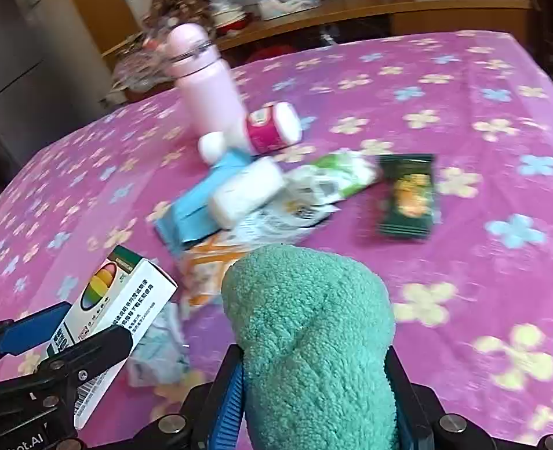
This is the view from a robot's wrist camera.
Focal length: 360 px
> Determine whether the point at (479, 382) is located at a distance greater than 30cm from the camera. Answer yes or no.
No.
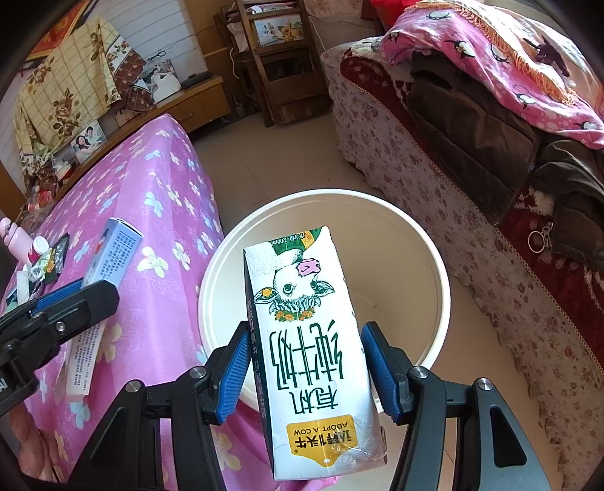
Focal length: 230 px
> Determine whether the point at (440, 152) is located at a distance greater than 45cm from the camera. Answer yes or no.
No.
